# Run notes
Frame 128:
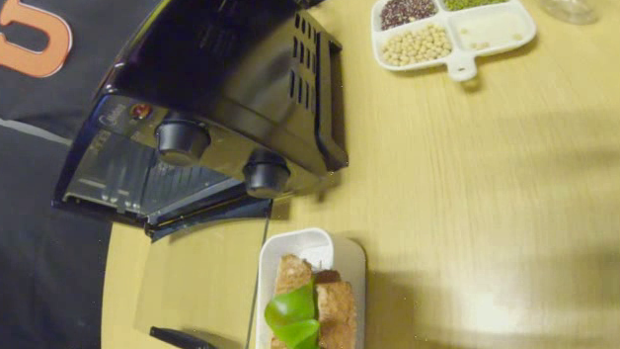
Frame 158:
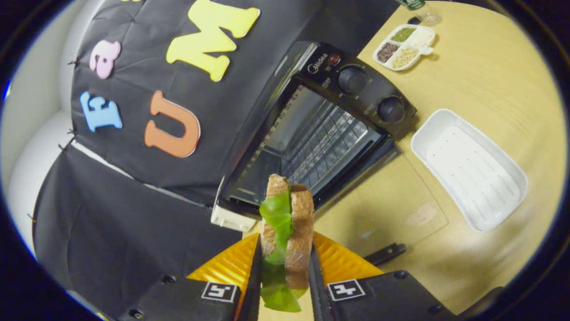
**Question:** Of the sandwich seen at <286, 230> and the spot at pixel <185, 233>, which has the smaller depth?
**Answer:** the sandwich seen at <286, 230>

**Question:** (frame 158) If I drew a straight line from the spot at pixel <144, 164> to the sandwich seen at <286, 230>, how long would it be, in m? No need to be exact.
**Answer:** 0.98 meters

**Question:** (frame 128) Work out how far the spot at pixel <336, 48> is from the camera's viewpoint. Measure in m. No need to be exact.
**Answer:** 0.35 meters

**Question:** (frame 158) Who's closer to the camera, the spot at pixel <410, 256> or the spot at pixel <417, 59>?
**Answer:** the spot at pixel <410, 256>

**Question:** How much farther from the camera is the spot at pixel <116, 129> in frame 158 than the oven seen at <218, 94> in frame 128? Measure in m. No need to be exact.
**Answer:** 0.48 meters

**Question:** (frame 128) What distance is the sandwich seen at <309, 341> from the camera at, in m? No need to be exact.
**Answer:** 0.10 meters

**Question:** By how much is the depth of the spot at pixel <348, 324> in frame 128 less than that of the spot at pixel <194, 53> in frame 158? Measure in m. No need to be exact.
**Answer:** 0.43 meters

